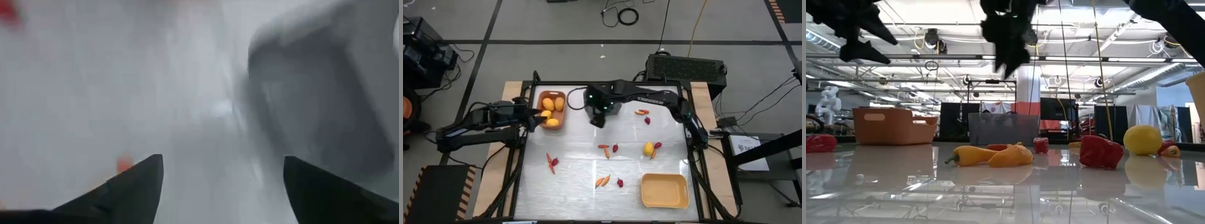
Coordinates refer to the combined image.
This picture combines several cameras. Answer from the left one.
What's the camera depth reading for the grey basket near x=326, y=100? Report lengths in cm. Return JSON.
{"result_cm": 26.8}
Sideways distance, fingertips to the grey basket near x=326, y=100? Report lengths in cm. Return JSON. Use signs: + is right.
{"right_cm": 13.1}
